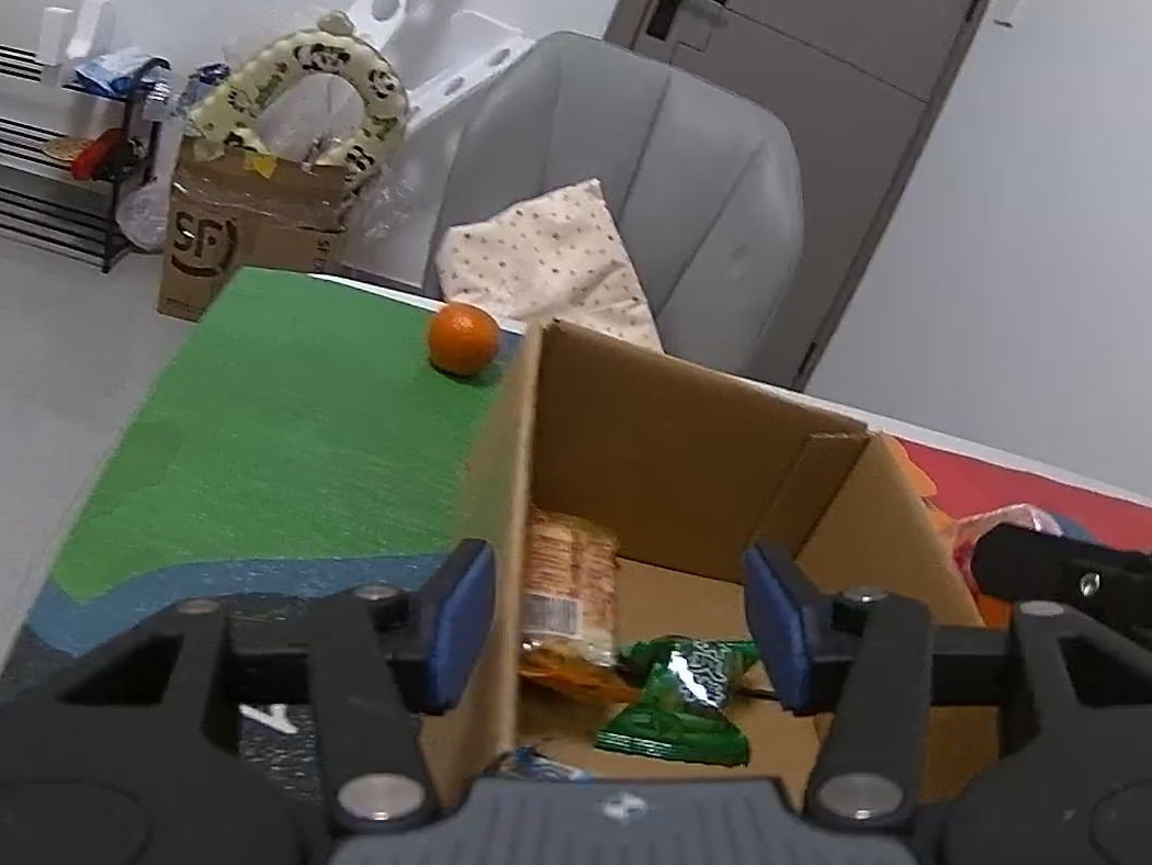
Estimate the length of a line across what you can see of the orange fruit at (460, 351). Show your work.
Actual size ≈ 4.3 cm
Endpoints: (453, 379), (472, 305)
Apparent size = √((472 − 453)² + (379 − 305)²) = 76 px
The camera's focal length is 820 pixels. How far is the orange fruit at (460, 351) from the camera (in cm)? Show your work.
Depth = focal length × actual size ÷ apparent size = 820 × 4.3 ÷ 76 = 46.4 cm
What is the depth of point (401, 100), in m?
1.497
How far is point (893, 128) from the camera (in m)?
2.007
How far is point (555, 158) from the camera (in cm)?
106.0
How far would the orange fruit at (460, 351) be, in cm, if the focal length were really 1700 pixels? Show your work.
Depth = focal length × actual size ÷ apparent size = 1700 × 4.3 ÷ 76 = 96.2 cm
